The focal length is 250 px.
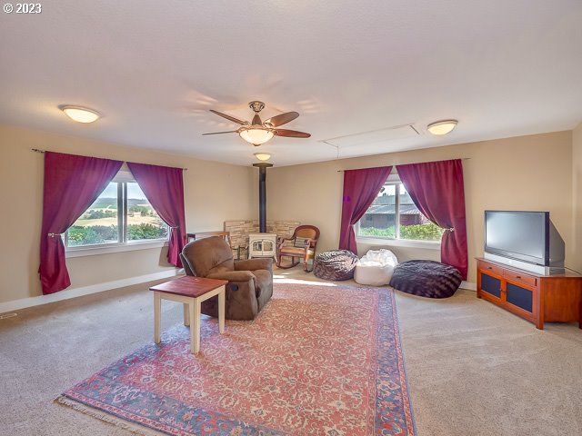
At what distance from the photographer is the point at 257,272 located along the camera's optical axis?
3.26 metres

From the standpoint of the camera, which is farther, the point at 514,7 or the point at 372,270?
the point at 372,270

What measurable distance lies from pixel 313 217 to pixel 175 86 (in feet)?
13.2

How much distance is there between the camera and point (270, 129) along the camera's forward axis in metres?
2.41

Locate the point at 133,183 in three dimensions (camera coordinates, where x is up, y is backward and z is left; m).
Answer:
(0.61, -4.32, 2.75)

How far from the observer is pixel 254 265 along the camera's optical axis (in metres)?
3.45

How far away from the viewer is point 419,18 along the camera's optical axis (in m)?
1.36

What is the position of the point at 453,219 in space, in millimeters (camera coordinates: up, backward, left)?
(-22, -4020, -2633)

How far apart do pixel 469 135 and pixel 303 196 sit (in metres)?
3.25

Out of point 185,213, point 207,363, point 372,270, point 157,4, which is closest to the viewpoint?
point 157,4

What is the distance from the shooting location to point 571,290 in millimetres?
2666

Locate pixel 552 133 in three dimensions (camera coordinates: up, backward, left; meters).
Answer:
(1.14, -3.36, -3.54)

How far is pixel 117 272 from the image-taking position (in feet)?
13.4

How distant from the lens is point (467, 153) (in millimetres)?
3961

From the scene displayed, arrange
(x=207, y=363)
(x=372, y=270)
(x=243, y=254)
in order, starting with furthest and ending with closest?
1. (x=243, y=254)
2. (x=372, y=270)
3. (x=207, y=363)

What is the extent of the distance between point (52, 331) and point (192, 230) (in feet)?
8.79

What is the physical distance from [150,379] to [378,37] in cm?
286

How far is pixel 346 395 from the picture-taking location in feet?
5.66

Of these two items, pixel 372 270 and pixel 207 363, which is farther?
pixel 372 270

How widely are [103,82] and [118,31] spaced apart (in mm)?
783

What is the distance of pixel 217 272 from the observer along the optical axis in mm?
2951

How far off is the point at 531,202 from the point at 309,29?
13.1 feet

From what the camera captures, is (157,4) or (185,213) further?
(185,213)
